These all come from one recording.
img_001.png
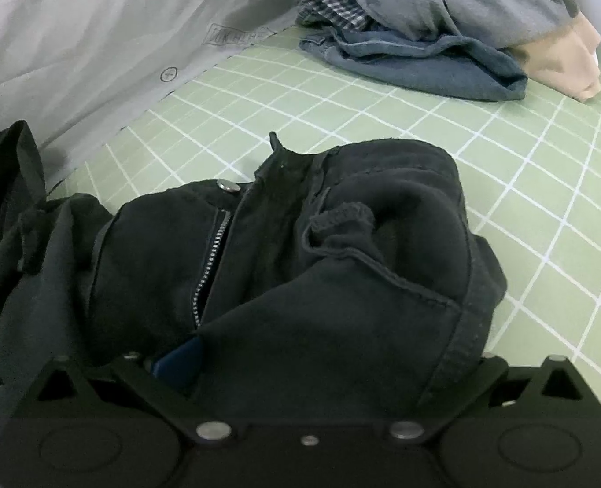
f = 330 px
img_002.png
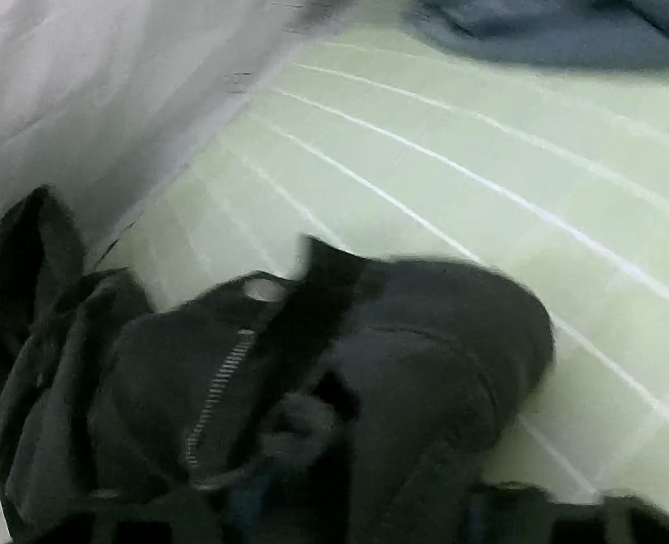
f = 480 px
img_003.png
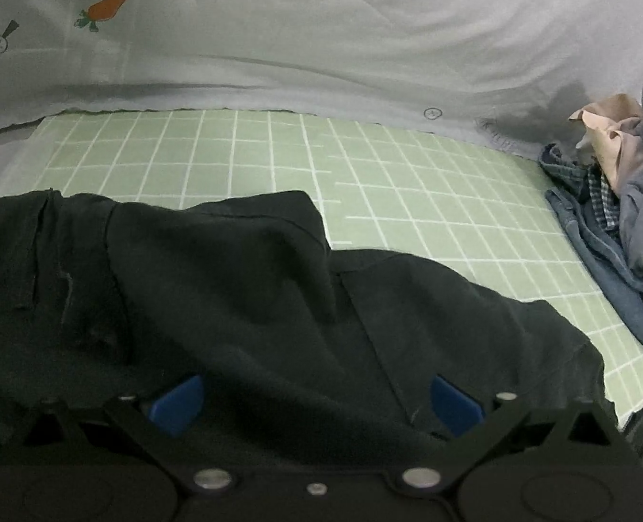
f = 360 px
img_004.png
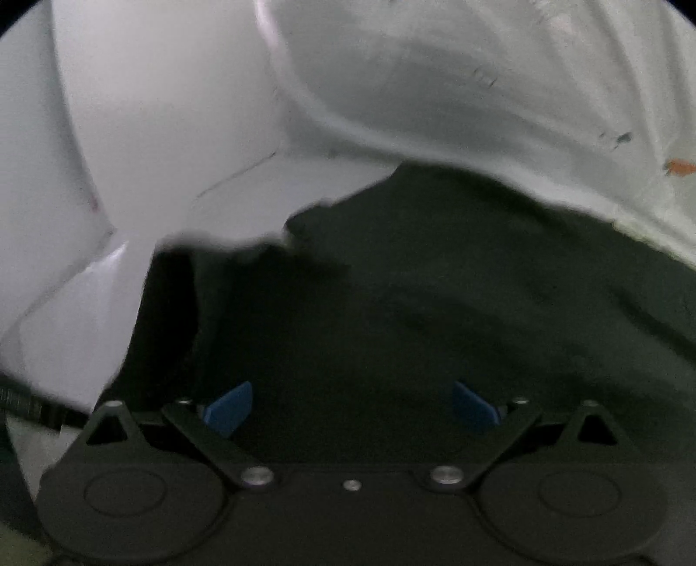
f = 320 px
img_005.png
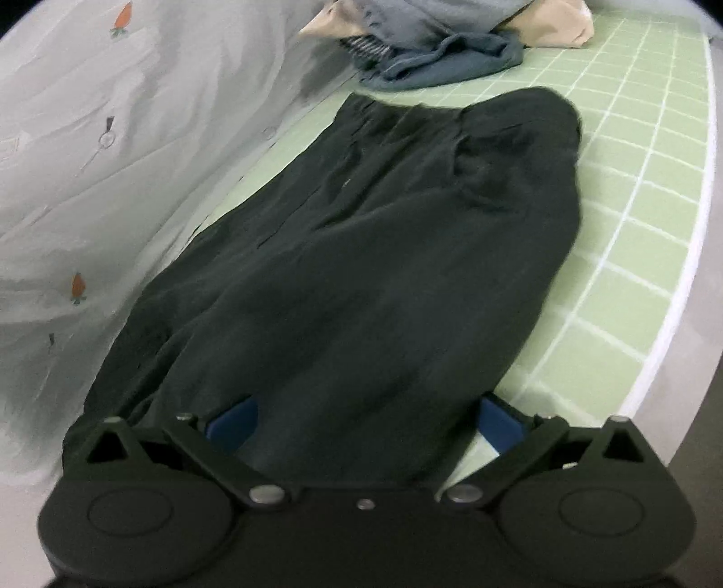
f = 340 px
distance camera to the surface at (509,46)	26 cm
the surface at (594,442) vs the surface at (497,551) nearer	the surface at (497,551)
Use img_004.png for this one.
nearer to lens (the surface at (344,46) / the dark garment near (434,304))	the dark garment near (434,304)
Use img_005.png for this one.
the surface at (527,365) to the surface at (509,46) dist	35 cm
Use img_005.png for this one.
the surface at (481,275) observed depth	16 cm
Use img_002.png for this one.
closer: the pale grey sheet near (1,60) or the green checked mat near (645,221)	the green checked mat
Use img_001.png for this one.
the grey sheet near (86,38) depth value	28 cm
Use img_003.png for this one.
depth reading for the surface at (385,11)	32 cm
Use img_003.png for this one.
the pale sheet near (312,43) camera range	35 cm
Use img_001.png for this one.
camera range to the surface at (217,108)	33 cm
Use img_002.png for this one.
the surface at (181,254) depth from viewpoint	38 cm
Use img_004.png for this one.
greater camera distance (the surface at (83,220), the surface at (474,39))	the surface at (83,220)
